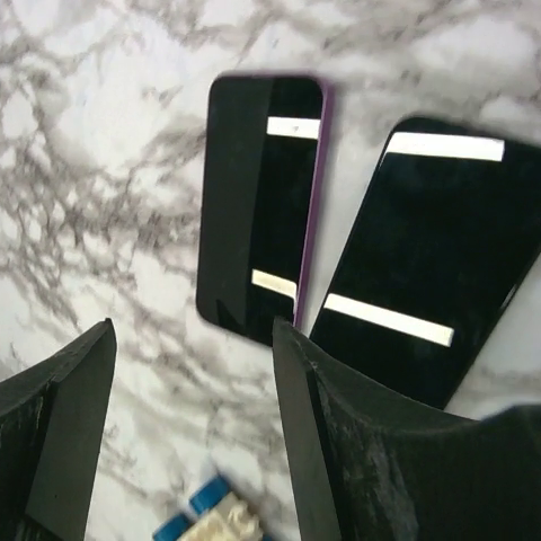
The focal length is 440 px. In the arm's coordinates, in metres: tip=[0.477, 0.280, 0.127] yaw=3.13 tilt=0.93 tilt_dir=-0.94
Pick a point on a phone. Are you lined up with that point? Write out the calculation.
Phone: pixel (462, 207)
Going straight down, the gripper lands at: (327, 282)
Gap right in the image ≈ 0.062 m
Gap up in the image ≈ 0.040 m
Image right, in the arm's axes = (cos(yaw), sin(yaw)) = (cos(3.13), sin(3.13)) = (-1.000, 0.012)
Image up, in the arm's axes = (-sin(yaw), cos(yaw)) = (-0.012, -1.000)
Move = gap right · image right + gap up · image up = 0.062 · (-1.000, 0.012) + 0.040 · (-0.012, -1.000) = (-0.062, -0.039) m
Target = tip + move = (0.477, 0.280) + (-0.062, -0.039) = (0.415, 0.241) m
Distance to move = √((-0.062)² + (-0.039)²) = 0.073 m
Lined up (within 0.02 m)? 0.073 ≥ 0.02, so no
